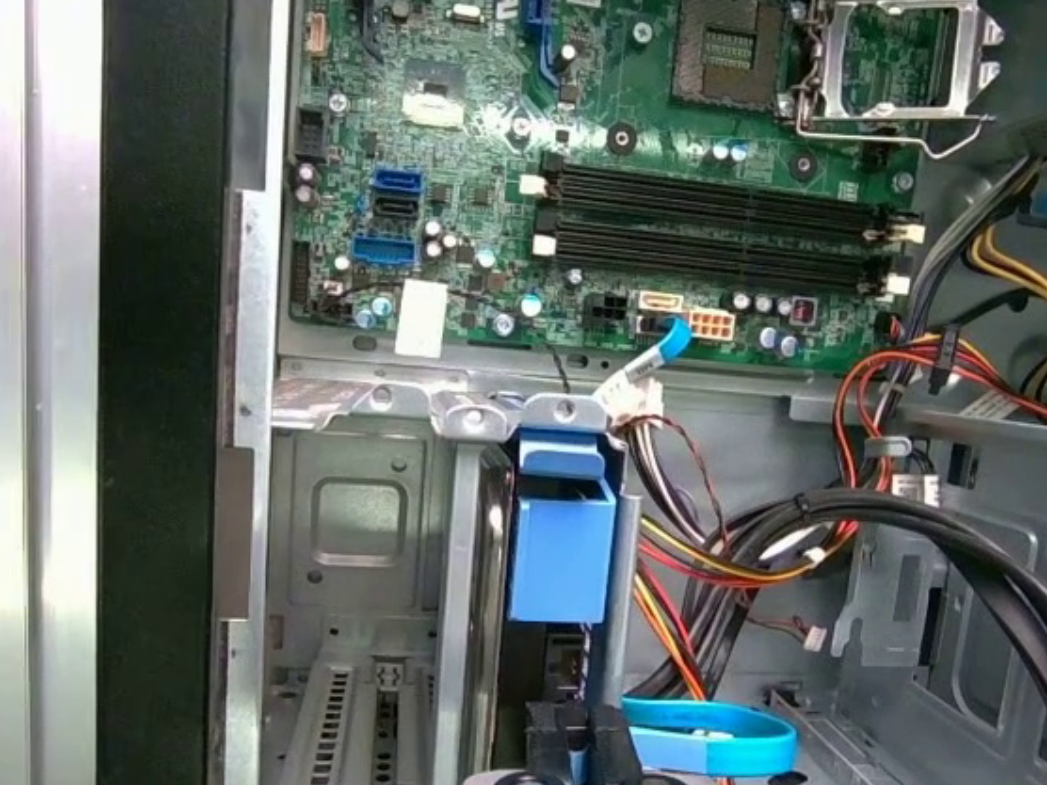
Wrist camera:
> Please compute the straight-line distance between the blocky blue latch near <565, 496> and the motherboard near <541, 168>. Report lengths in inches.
approximately 6.4 inches
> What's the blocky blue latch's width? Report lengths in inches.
approximately 0.8 inches
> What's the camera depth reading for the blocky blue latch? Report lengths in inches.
approximately 6.2 inches
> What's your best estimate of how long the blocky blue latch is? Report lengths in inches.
approximately 1.6 inches
